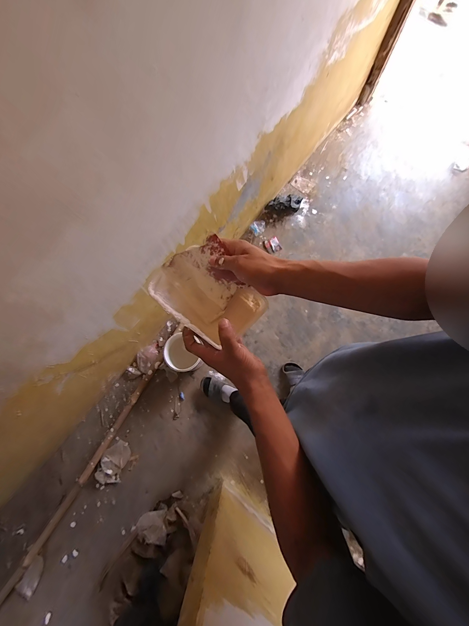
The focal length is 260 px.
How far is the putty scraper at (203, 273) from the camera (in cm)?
42.8
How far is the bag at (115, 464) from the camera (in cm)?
126.9
